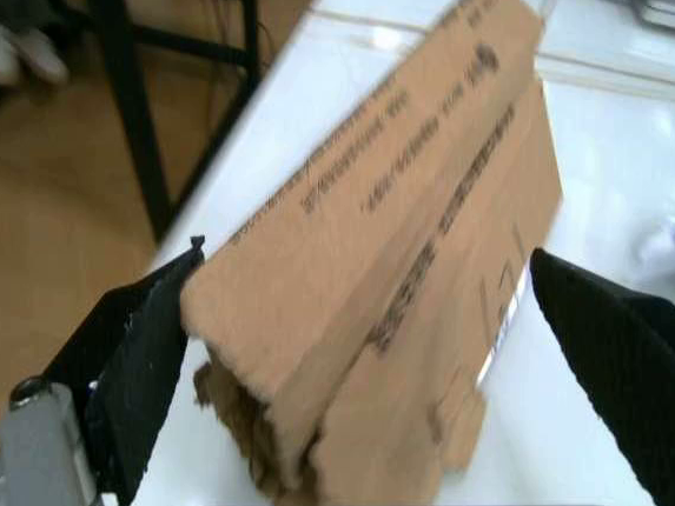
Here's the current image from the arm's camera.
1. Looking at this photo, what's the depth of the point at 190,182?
128.6 cm
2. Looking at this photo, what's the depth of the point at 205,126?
146.0 cm
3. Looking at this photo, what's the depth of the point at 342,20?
31.6 cm
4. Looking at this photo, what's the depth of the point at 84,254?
111.0 cm
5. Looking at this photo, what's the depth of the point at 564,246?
21.1 cm
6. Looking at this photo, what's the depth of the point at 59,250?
111.0 cm
